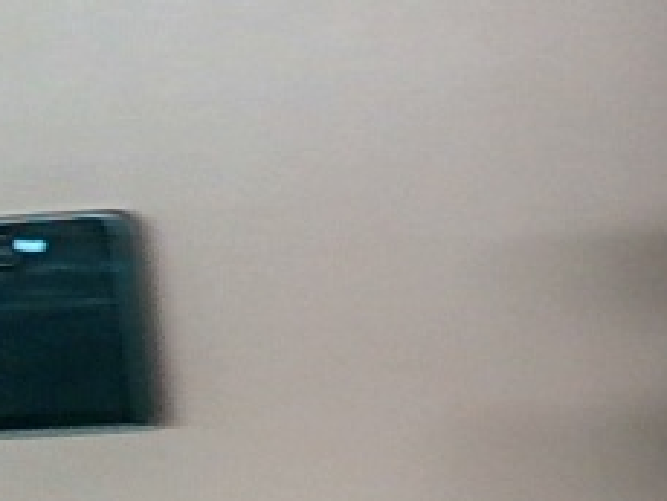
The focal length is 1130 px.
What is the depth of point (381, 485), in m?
0.431
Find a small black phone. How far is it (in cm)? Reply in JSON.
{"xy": [47, 291], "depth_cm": 42.6}
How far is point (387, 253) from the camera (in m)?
0.417
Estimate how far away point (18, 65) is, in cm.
41.6
